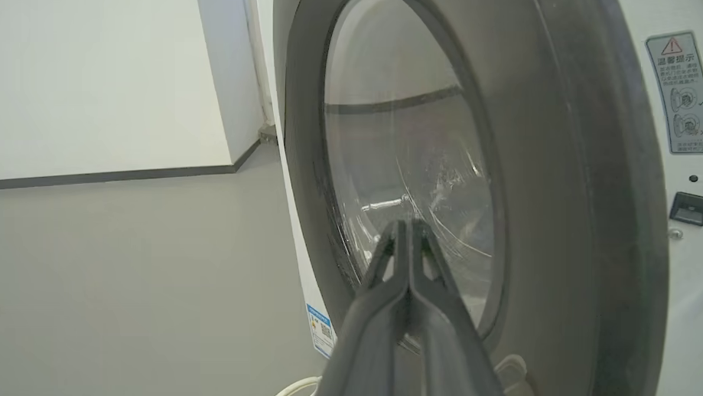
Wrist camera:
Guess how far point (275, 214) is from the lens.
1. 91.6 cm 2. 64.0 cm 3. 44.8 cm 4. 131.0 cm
4
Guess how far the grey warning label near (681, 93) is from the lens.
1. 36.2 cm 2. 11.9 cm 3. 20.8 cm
3
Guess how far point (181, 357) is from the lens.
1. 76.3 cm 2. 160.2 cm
1
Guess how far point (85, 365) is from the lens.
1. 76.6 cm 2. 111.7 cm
1
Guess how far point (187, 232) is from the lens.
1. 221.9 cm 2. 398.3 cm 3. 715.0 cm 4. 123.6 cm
4
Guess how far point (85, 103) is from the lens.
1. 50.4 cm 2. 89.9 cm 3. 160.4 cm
3
